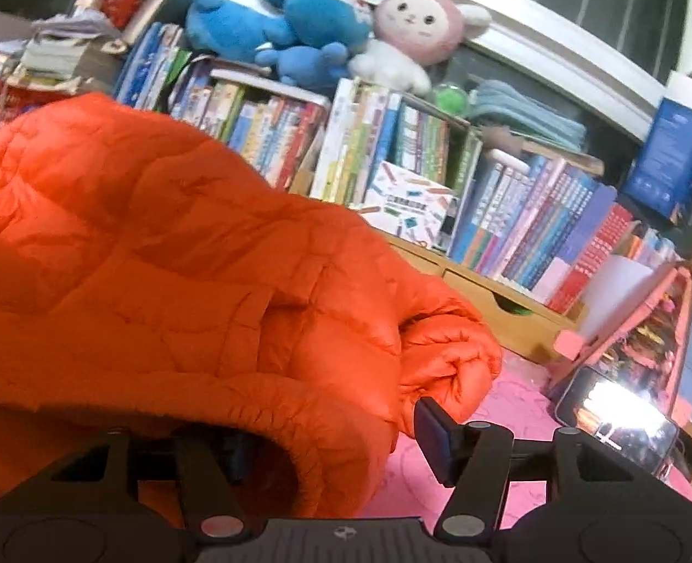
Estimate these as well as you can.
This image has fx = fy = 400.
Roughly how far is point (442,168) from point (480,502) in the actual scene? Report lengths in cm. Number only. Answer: 61.7
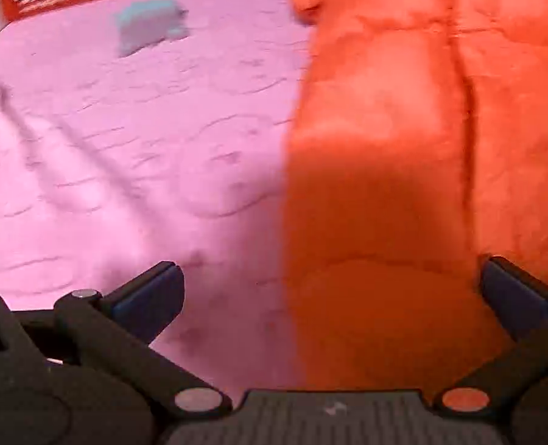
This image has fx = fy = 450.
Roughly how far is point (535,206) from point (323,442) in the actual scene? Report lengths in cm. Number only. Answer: 13.1
